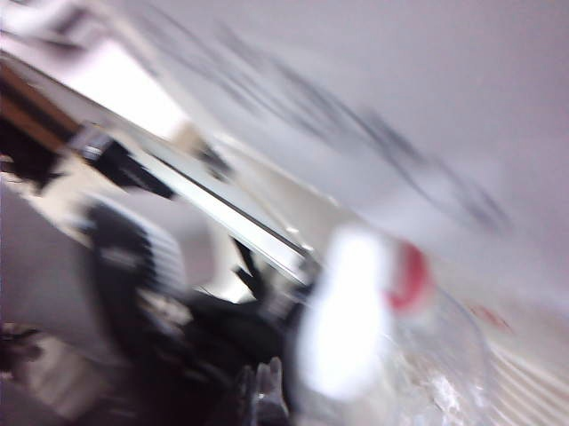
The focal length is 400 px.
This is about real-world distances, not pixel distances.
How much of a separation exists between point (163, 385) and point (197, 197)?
42.0 cm

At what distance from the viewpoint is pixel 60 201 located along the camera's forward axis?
2.03 meters

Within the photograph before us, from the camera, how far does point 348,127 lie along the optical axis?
2.75 inches

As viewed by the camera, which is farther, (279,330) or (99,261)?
(279,330)

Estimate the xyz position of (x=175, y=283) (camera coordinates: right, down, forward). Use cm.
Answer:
(-3.8, 2.4, 13.4)

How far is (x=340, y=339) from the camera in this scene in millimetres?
101

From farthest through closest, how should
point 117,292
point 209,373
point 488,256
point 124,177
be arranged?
point 124,177
point 209,373
point 117,292
point 488,256

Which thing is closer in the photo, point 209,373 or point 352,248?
point 352,248

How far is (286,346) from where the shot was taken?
0.19 metres

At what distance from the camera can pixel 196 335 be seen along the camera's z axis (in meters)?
0.18

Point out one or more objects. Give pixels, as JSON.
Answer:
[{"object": "mug", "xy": [440, 377]}, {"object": "hot water outlet", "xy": [409, 274]}]

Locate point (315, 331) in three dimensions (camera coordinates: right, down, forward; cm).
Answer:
(0.7, 3.1, 10.5)

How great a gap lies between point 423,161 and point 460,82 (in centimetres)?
1.8

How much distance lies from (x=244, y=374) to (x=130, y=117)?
0.29m

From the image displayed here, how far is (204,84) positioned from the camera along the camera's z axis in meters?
0.10

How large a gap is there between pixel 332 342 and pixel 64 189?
229.8cm

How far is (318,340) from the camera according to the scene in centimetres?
10.3

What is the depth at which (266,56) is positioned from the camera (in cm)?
7.0
